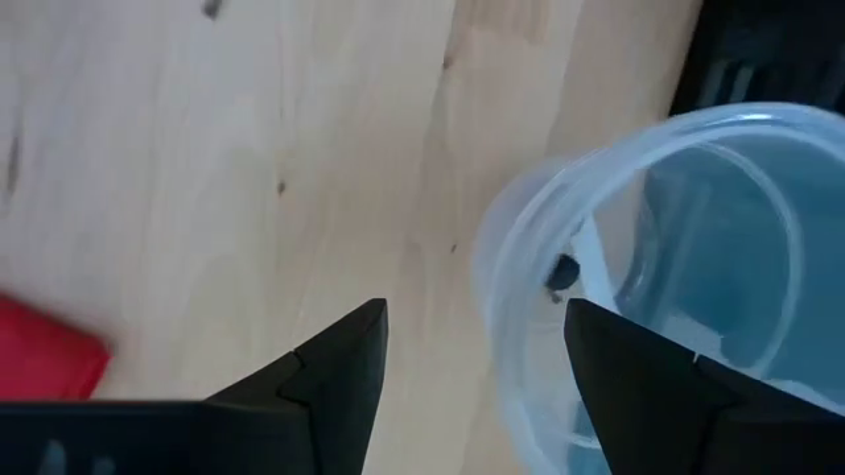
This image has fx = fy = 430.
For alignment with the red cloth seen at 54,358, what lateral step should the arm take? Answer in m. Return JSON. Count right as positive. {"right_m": -0.139}
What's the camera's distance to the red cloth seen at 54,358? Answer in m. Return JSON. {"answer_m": 0.147}
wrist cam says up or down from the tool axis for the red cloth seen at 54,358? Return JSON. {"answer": "down"}
